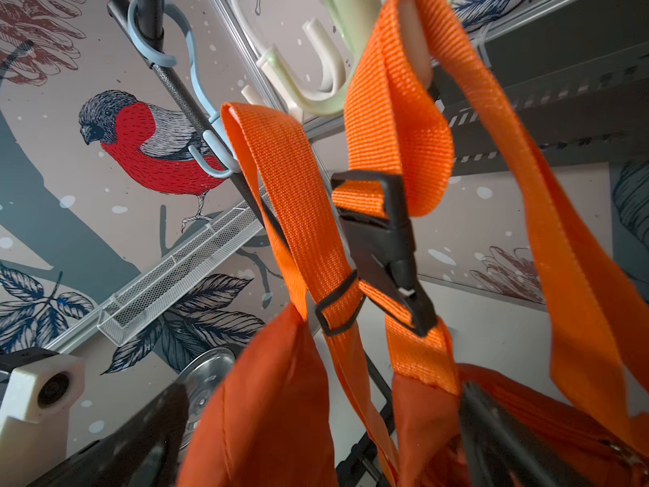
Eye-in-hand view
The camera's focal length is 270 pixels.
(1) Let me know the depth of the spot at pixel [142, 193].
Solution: The spot at pixel [142, 193] sits about 54.9 cm away.
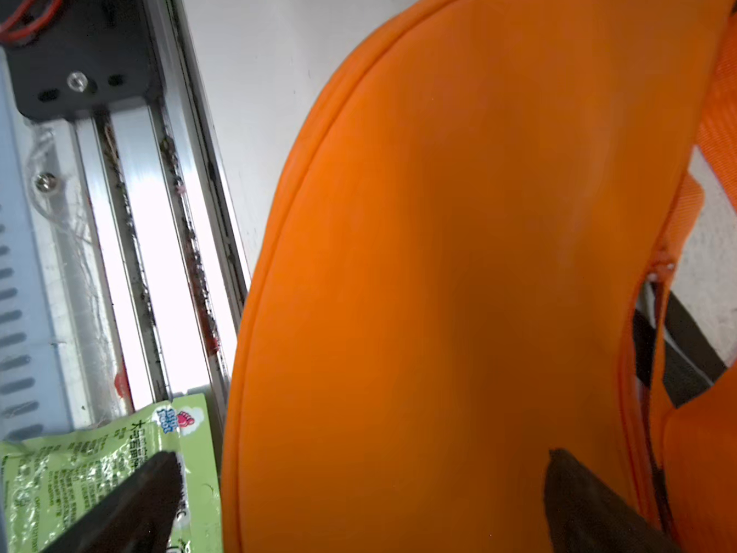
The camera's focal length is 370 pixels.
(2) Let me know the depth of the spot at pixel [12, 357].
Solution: The spot at pixel [12, 357] sits about 18.6 cm away.
